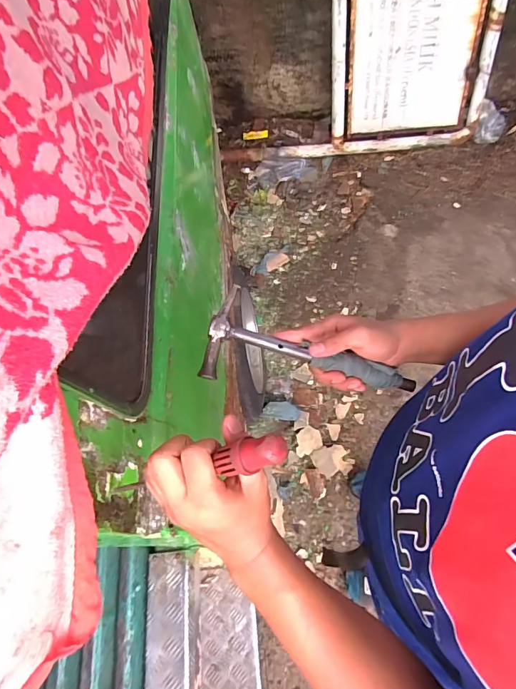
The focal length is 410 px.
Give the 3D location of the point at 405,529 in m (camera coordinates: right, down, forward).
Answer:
(0.126, 0.156, 0.333)

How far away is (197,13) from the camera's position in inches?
64.30

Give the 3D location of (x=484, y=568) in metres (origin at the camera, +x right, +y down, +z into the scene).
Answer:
(0.132, 0.130, 0.225)

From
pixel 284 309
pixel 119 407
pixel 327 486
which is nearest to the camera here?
pixel 119 407

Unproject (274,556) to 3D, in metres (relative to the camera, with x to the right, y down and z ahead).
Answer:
(0.015, 0.174, 0.332)

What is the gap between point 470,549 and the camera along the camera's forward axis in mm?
244

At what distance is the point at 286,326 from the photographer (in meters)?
1.62

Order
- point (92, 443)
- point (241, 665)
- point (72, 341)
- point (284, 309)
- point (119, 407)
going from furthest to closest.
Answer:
1. point (284, 309)
2. point (241, 665)
3. point (119, 407)
4. point (92, 443)
5. point (72, 341)

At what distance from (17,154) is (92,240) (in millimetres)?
86

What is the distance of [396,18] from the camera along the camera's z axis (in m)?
1.53

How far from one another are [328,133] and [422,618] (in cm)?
204.3

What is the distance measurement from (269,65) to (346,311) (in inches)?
44.99

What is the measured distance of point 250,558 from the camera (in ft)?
1.09

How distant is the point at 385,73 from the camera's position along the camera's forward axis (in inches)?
65.46

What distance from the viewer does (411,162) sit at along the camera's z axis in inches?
71.87

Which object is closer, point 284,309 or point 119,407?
point 119,407

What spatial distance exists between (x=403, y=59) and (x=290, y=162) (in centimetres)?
59.9

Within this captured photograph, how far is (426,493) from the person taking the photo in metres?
0.32

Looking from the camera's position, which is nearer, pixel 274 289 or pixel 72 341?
pixel 72 341

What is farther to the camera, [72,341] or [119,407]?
[119,407]

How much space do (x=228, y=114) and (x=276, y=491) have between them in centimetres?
171.4

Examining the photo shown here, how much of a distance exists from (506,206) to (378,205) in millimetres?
533

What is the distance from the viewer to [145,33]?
772 millimetres
